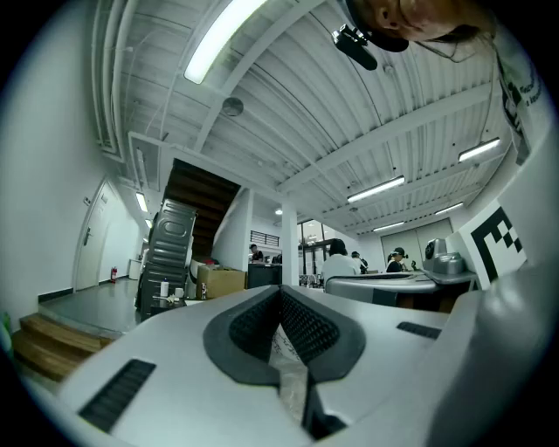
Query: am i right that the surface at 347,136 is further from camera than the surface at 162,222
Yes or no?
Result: Yes
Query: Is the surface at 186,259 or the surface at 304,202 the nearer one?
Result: Looks like the surface at 186,259.
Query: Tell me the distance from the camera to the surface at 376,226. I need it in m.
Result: Somewhere near 4.61 m.
